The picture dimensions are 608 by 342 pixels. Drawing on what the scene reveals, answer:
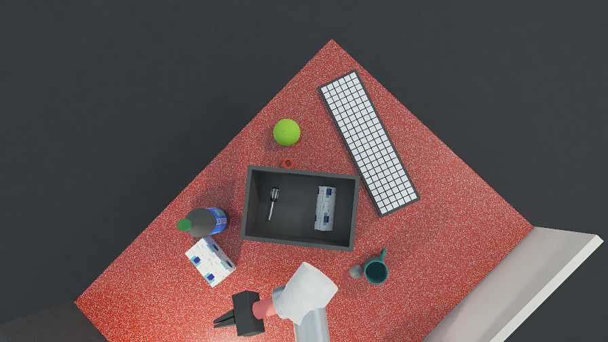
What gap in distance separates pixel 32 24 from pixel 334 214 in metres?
1.812

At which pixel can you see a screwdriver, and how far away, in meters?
(273, 199), 1.365 meters

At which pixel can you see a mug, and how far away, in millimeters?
(376, 269), 1343 millimeters

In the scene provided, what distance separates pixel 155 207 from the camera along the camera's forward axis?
6.804ft

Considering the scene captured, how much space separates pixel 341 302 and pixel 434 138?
556mm

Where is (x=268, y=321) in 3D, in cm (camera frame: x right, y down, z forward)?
(-10.6, 44.7, 136.6)

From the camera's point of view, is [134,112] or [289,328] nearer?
[289,328]

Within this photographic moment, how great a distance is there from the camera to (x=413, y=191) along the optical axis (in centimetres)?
133.6

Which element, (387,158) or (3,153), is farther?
(3,153)

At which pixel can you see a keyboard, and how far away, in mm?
[368, 143], 1360 mm

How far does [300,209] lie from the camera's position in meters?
1.376

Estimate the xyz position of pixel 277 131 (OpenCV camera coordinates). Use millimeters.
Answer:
(-76, -113, 1331)

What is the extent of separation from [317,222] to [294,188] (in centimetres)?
12.8

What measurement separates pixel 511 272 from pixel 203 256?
845 millimetres

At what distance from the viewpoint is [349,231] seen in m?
1.359

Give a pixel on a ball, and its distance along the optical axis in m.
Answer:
(355,271), 1.313 m

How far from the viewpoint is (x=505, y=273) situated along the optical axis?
1.251m

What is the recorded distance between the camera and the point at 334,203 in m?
1.338

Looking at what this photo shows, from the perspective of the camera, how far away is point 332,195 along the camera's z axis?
132.5 cm

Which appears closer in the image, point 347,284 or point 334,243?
point 334,243

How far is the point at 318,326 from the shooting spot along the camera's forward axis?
1.023 metres
